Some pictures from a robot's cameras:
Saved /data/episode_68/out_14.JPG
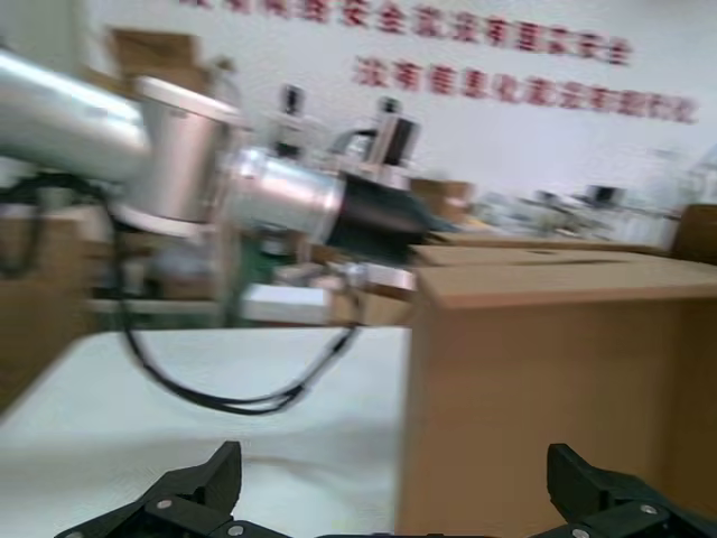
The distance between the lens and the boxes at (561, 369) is 288 millimeters.
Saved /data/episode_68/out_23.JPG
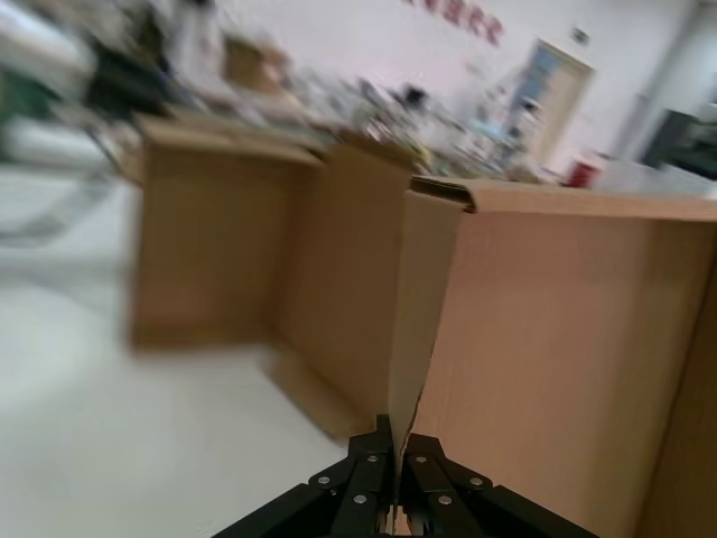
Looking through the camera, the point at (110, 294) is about 590 millimeters away.
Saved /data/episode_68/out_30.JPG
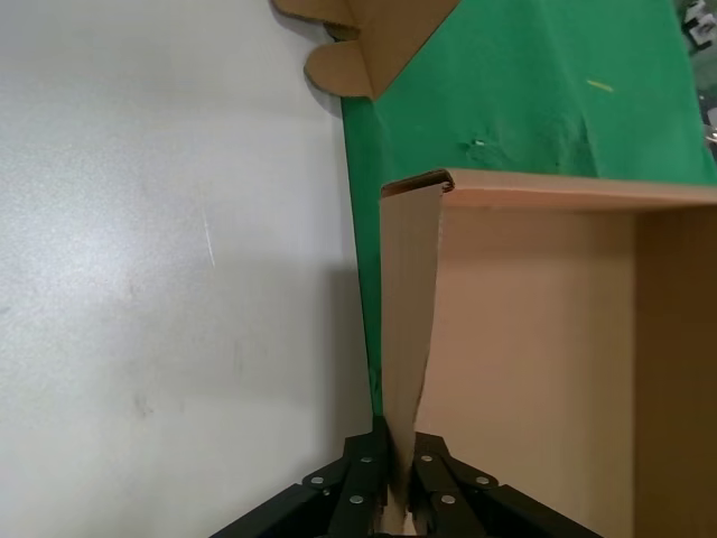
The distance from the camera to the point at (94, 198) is 208 millimeters.
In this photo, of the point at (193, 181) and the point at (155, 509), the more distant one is the point at (193, 181).
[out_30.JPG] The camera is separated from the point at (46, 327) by 188 millimeters.
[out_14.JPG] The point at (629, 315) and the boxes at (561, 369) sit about 58 millimeters from each other.
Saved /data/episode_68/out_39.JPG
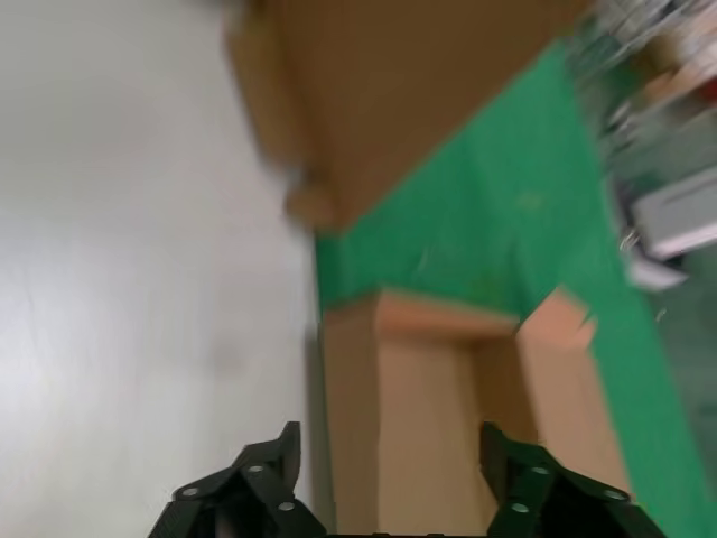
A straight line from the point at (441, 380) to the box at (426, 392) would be 23 millimeters long.
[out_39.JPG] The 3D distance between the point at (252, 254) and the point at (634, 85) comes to 5055 millimeters.
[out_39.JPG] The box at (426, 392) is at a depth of 370 millimeters.
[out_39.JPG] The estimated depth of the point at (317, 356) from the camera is 328 millimeters.
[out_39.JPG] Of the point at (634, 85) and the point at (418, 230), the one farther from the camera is the point at (634, 85).
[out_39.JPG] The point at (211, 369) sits 280 millimeters from the camera.
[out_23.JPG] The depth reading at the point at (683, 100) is 5696 millimeters.
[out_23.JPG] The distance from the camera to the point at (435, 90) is 5125 millimeters.
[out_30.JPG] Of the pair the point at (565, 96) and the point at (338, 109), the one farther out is the point at (565, 96).
